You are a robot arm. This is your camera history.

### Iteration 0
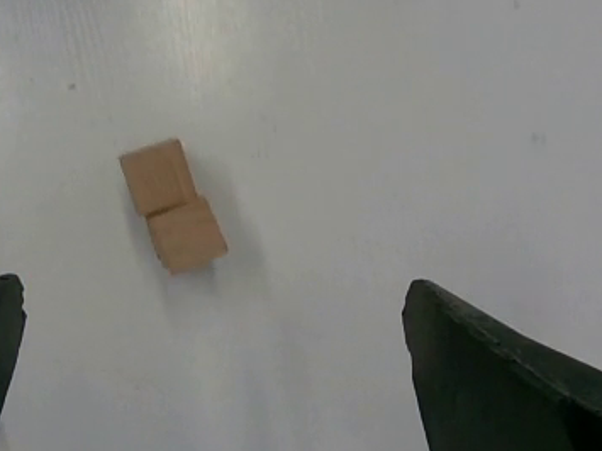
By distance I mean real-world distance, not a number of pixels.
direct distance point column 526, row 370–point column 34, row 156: 33.0 centimeters
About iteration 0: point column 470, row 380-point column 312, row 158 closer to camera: point column 470, row 380

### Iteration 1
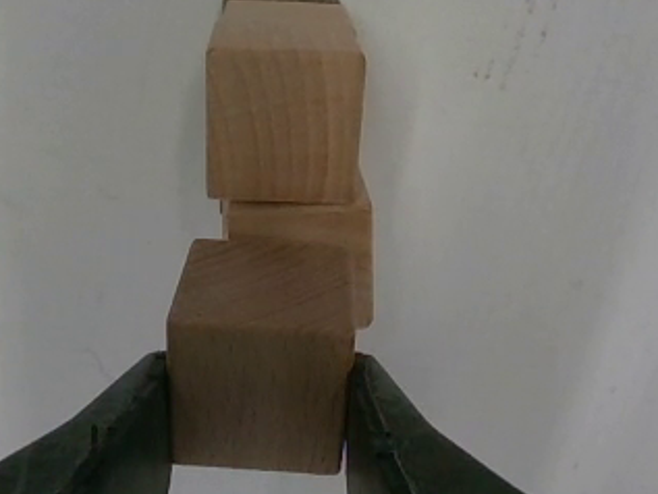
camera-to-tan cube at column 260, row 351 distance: 13.5 centimeters
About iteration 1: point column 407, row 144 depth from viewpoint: 23.9 centimeters

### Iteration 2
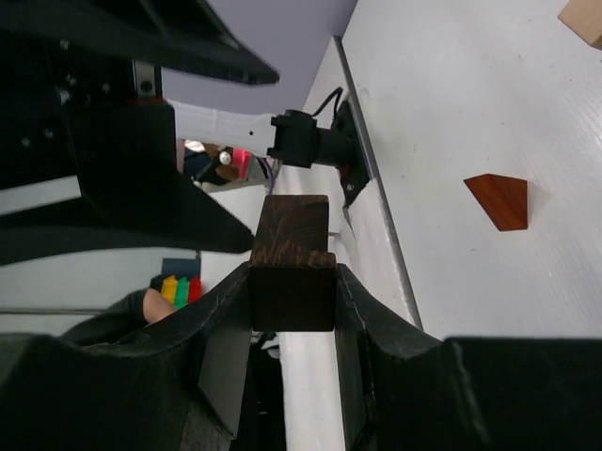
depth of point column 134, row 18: 12.1 centimeters

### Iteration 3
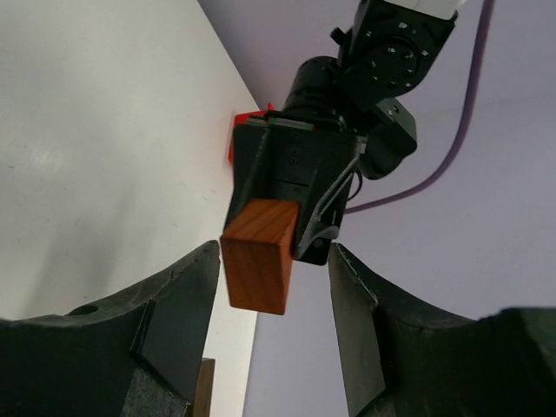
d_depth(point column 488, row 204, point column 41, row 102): 34.2 centimeters
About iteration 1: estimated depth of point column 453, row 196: 24.7 centimeters

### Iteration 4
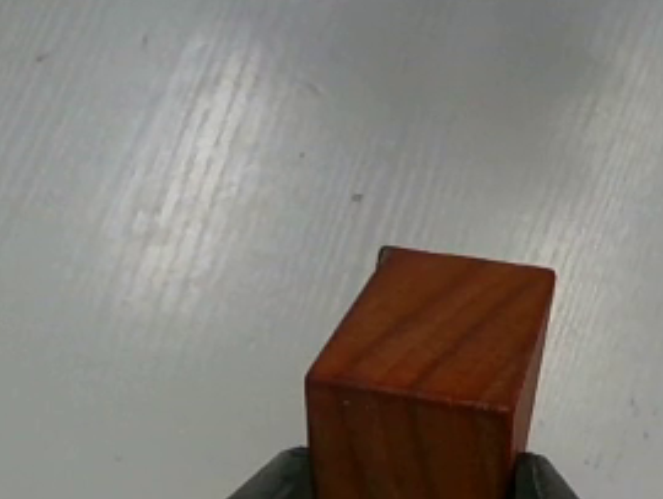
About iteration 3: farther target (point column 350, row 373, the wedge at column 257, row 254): the wedge at column 257, row 254
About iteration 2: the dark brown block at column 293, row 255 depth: 13.1 centimeters
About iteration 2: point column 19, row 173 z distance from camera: 15.4 centimeters
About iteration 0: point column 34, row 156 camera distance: 36.5 centimeters
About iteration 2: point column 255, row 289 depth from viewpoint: 13.0 centimeters
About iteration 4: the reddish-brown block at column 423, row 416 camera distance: 12.9 centimeters
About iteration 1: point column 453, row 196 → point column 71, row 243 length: 11.6 centimeters
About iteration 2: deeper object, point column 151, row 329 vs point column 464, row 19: point column 464, row 19
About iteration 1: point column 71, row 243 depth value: 24.5 centimeters
